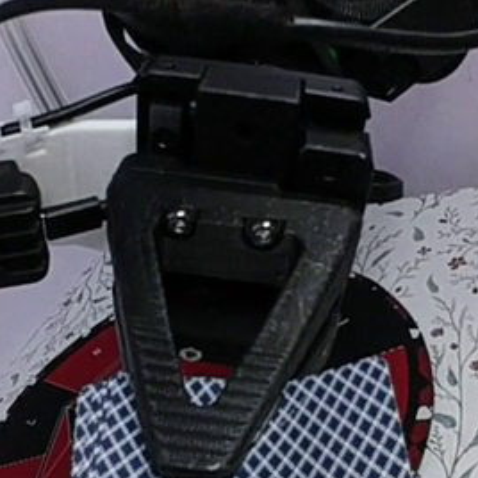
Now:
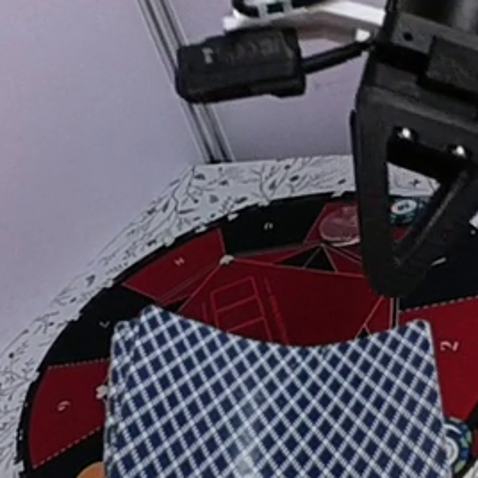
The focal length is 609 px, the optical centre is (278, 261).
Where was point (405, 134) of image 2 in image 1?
moved
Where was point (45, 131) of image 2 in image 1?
out of view
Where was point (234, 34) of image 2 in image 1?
moved
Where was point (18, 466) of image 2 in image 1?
out of view
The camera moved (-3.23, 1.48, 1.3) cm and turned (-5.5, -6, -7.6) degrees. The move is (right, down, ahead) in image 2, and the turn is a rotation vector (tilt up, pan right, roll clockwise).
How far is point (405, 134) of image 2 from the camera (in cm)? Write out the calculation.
Match in image 1: it moved, so can't triangulate
Depth ~ 21.7 cm
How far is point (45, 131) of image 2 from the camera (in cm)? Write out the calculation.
Match in image 1: out of view, so can't triangulate
Depth ~ 70.7 cm
